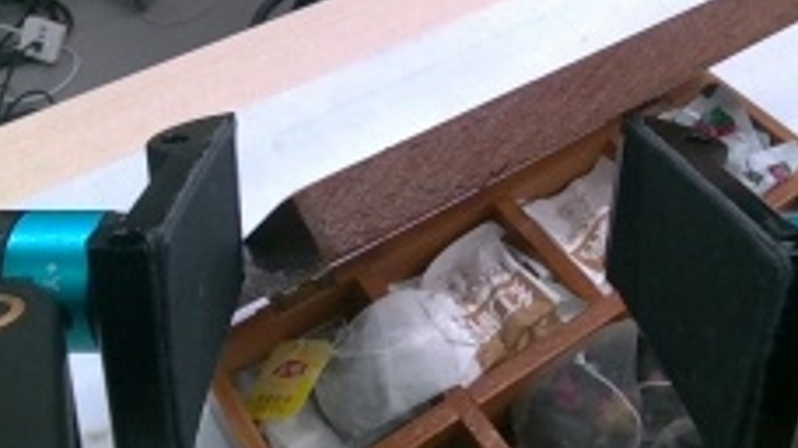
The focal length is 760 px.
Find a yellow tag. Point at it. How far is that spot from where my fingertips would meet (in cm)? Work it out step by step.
Where the fingertips would meet: pixel (425, 214), depth ≈ 11.4 cm
Yellow tag: pixel (295, 362), depth ≈ 25.8 cm
Forward = object depth − fingertip depth = 25.8 − 11.4 = 14.4 cm
Right of the fingertips ≈ -3.2 cm
Down from the fingertips ≈ 6.0 cm
Total distance = √(forward² + right² + down²) = √(14.4² + (-3.2)² + 6.0²) = 15.9 cm
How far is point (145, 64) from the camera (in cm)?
142.3
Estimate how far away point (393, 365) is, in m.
0.25
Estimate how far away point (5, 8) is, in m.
1.50
